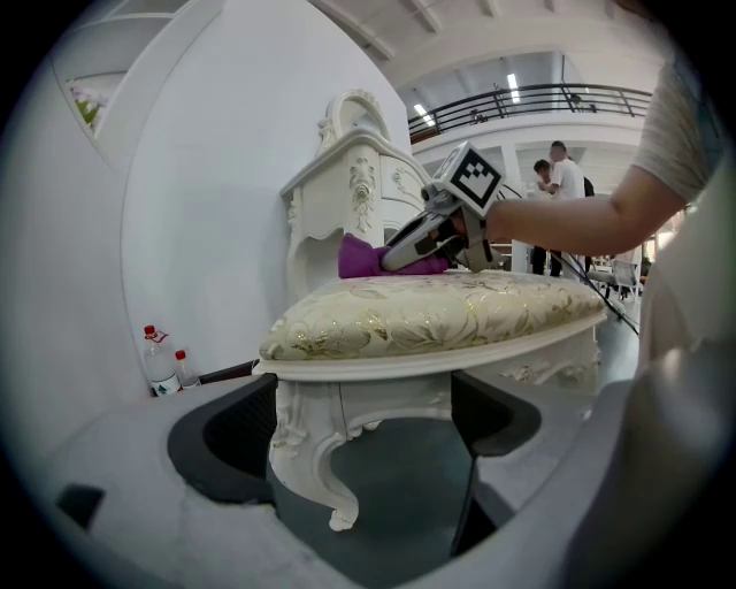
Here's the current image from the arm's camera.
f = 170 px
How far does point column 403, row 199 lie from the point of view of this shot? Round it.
17 inches.
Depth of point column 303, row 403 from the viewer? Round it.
Depth: 4 inches.
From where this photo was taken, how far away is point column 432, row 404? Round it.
Depth: 4 inches.
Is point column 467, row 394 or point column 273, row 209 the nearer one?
Point column 467, row 394 is nearer.
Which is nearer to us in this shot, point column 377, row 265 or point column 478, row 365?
Point column 478, row 365 is nearer.
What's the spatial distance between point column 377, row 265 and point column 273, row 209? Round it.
approx 23 inches
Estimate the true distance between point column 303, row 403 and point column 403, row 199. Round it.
~19 inches
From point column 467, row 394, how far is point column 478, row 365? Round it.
Estimated: 1 inch.
